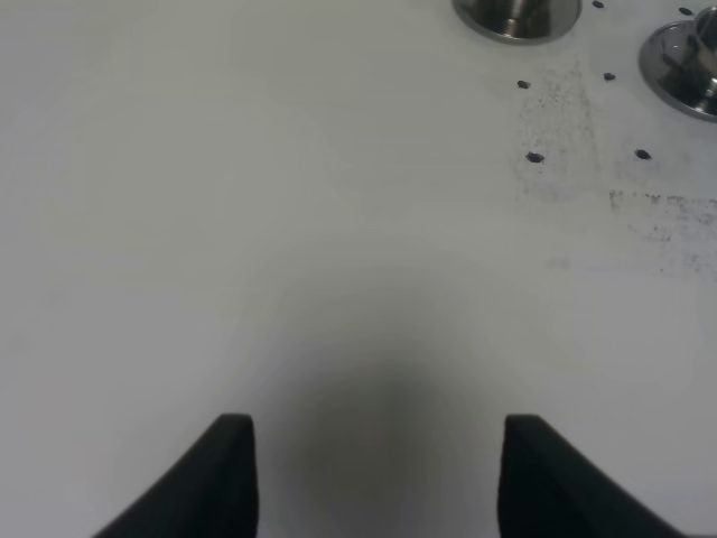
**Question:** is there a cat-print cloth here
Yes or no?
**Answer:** No

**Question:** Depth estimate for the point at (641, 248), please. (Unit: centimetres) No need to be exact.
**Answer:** 39 centimeters

